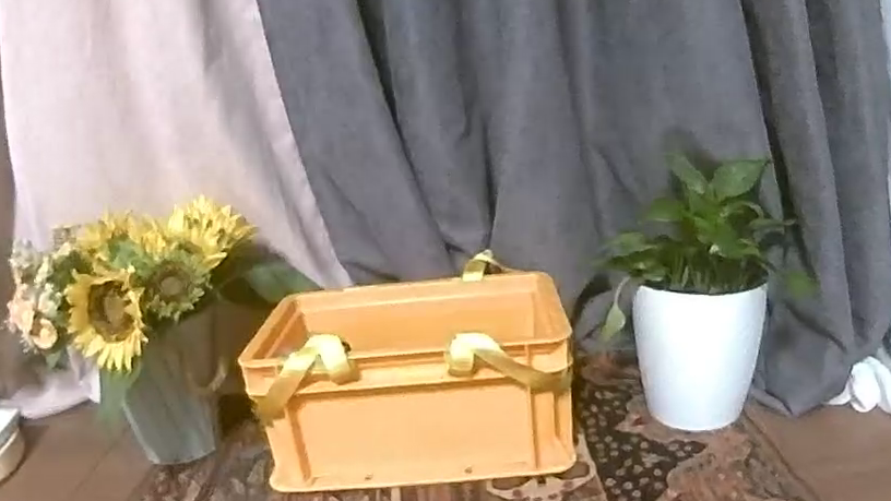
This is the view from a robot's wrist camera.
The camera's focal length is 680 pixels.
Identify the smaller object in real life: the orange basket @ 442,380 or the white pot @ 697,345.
white pot
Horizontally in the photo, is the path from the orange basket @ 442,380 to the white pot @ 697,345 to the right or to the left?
right
